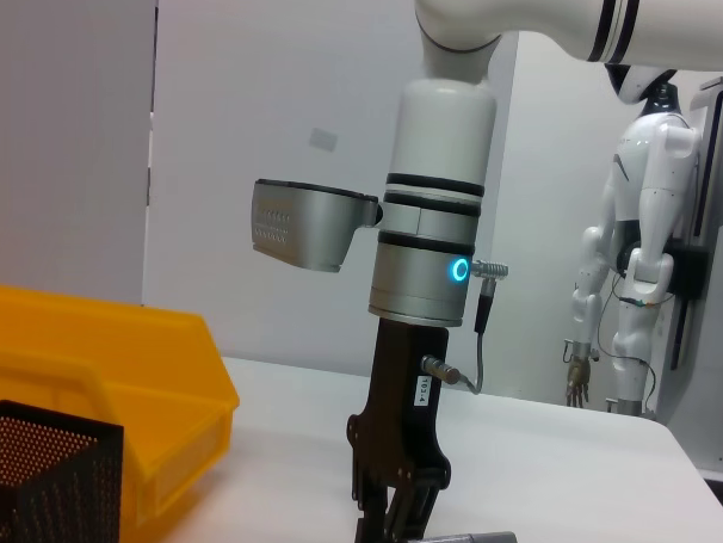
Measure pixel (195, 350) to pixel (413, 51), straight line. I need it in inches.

16.9 inches

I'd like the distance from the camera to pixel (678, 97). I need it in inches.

76.0 inches

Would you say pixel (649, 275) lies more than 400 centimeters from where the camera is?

no

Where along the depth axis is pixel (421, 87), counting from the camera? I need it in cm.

41.6 centimeters

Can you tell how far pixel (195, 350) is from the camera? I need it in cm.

53.0 centimeters

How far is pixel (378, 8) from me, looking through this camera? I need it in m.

0.785 meters

